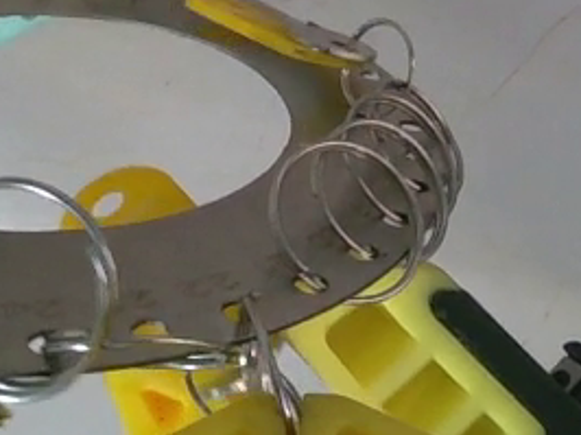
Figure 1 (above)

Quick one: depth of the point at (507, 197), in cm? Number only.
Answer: 45
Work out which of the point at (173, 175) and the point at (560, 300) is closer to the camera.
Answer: point at (173, 175)
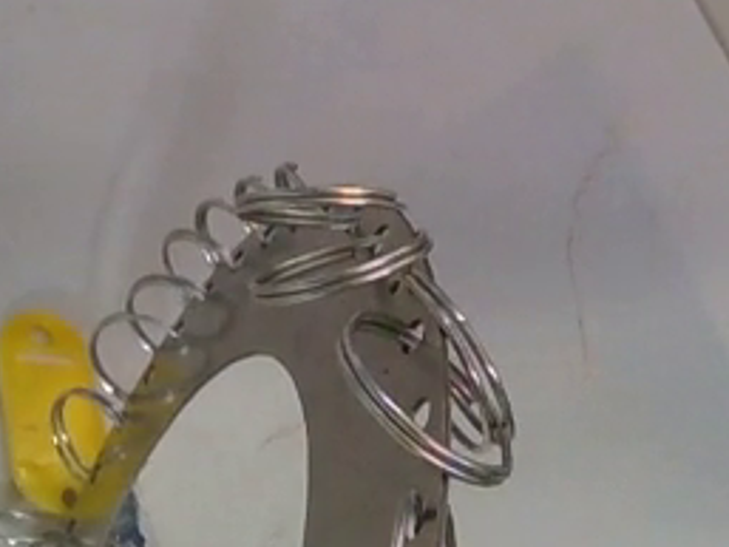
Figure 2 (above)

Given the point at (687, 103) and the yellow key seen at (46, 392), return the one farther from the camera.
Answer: point at (687, 103)
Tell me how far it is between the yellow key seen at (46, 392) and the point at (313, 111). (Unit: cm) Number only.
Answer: 15
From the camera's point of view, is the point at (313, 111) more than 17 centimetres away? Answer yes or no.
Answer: yes
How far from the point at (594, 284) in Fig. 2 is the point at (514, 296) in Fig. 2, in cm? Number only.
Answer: 6
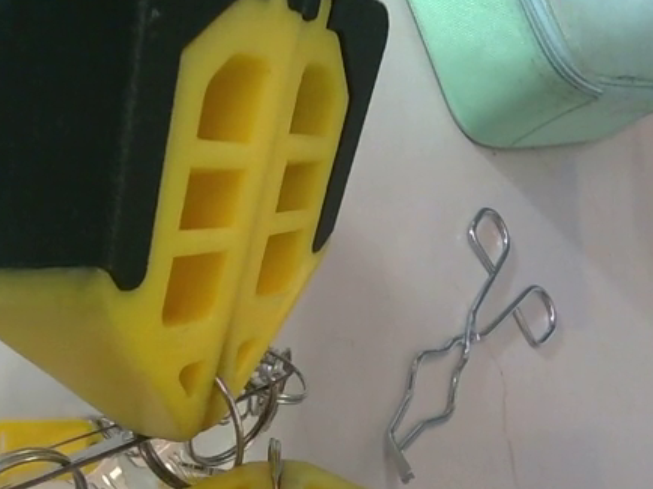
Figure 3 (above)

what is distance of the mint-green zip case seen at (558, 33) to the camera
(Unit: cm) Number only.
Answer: 39
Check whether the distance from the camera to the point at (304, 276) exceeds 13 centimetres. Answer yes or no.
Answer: no
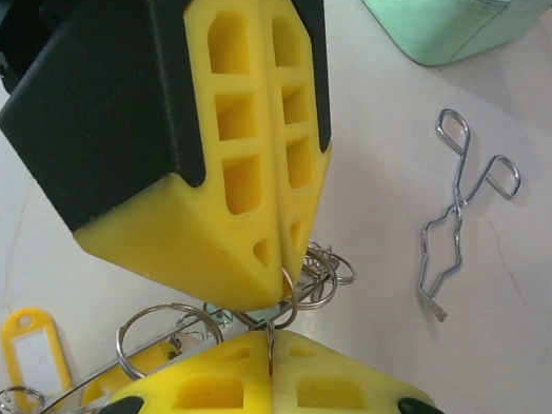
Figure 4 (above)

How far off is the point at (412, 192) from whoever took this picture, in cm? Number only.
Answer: 34
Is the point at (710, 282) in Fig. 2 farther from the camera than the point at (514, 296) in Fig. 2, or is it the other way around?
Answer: point at (710, 282) in Fig. 2
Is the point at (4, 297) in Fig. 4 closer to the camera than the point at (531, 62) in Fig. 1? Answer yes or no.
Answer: yes
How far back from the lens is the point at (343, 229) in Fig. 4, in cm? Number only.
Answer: 29
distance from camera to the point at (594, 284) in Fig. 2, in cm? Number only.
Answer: 44
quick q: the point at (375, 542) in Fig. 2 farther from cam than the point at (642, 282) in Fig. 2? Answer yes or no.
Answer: no
